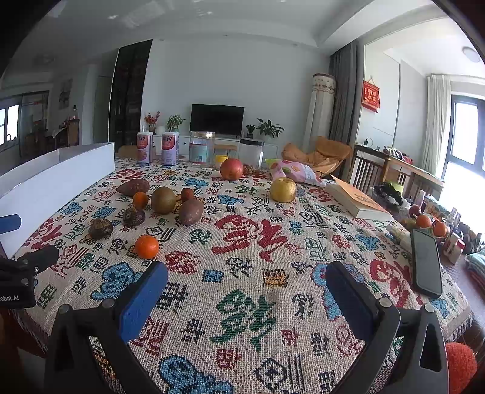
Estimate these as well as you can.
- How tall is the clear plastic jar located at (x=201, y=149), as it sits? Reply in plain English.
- It's 12.0 cm tall.
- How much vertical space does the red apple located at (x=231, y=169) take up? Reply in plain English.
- I'd say 5.6 cm.
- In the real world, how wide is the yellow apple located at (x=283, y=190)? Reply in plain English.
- Maybe 6.1 cm.
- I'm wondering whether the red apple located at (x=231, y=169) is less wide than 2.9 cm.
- No
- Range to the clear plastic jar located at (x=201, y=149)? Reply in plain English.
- Approximately 60.8 cm.
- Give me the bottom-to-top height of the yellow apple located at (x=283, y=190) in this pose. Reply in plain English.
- It's 4.9 cm tall.
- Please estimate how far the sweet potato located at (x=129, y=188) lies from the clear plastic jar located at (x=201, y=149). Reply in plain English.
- I get 32.0 cm.
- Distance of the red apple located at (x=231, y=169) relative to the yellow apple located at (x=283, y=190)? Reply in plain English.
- About 16.9 cm apart.
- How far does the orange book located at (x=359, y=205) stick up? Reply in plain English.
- Its top is 4.1 cm up.
